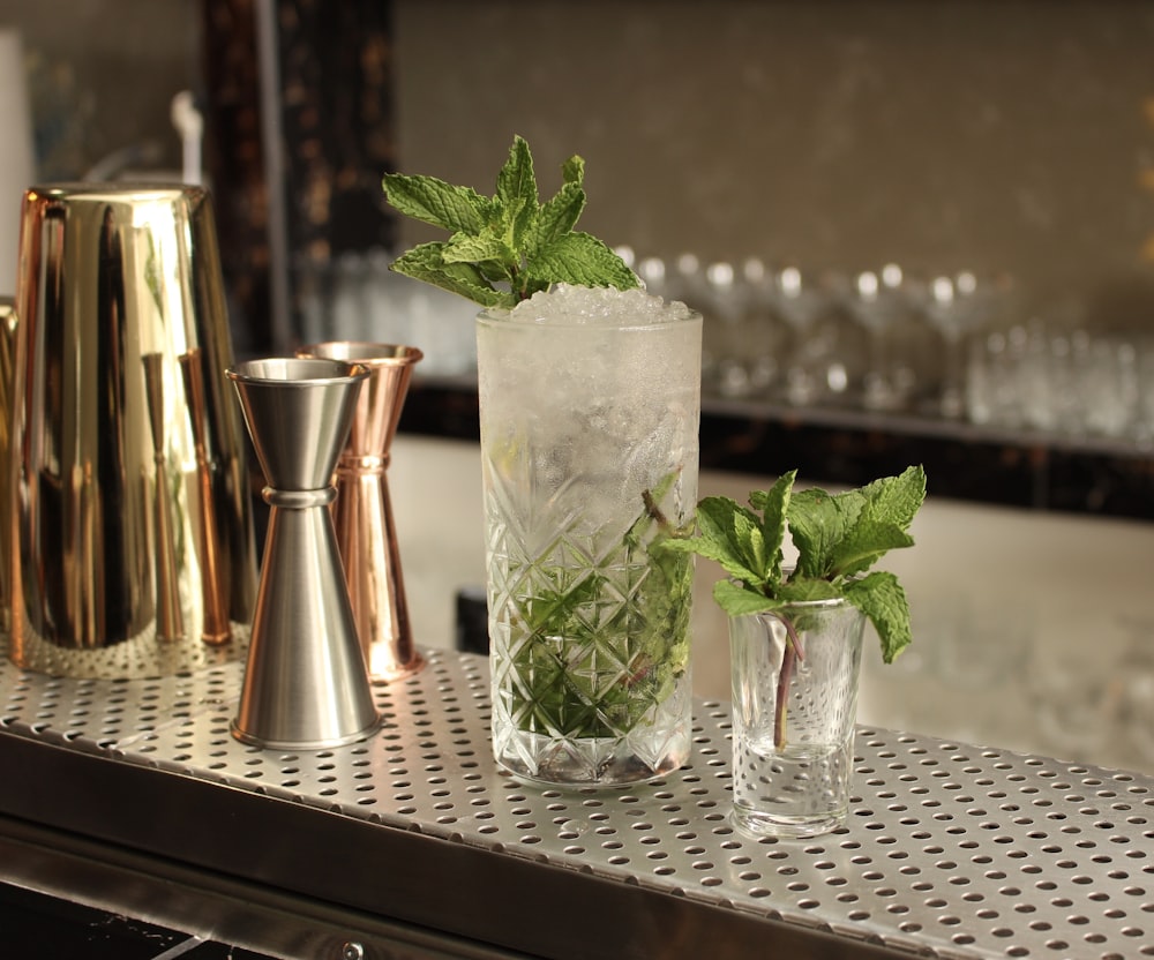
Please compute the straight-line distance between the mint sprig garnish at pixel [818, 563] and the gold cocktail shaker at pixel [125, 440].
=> about 10.2 inches
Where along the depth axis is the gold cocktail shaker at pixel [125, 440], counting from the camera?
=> about 31.9 inches
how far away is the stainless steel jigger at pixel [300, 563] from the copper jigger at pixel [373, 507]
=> about 2.4 inches
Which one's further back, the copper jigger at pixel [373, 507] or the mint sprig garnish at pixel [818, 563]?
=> the copper jigger
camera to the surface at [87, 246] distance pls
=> about 31.5 inches
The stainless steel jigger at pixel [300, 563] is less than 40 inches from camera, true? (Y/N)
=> Y
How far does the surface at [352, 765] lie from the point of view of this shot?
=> about 29.4 inches
